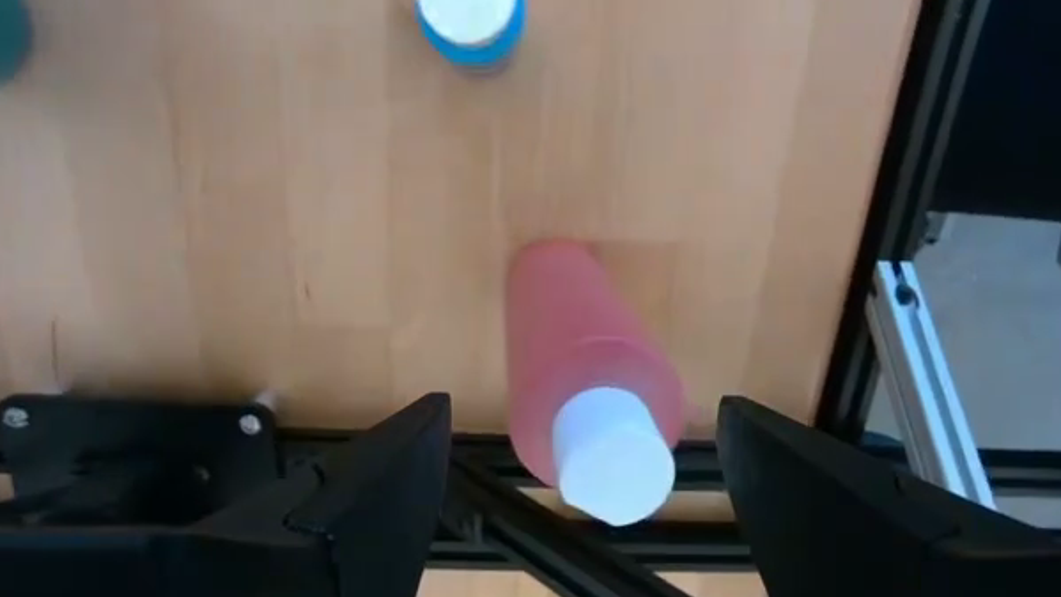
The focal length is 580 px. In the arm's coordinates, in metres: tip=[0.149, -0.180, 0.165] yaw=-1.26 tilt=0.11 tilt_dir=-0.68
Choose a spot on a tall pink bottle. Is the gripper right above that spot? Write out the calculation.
Tall pink bottle: pixel (587, 394)
Where the gripper would land: (547, 328)
Error right in the picture ≈ 0.007 m
Error up in the picture ≈ -0.011 m
Picture right, in the arm's axes = (cos(yaw), sin(yaw)) = (cos(-1.26), sin(-1.26)) = (0.306, -0.952)
Picture up, in the arm's axes = (-sin(yaw), cos(yaw)) = (0.952, 0.306)
Move = error right × picture right + error up × picture up = 0.007 × (0.306, -0.952) + (-0.011) × (0.952, 0.306) = (-0.008, -0.010) m
Target = tip + move = (0.149, -0.180) + (-0.008, -0.010) = (0.141, -0.190) m
Length of the move = √((-0.008)² + (-0.010)²) = 0.013 m
Lined up (within 0.02 m)? 0.013 < 0.02, so yes
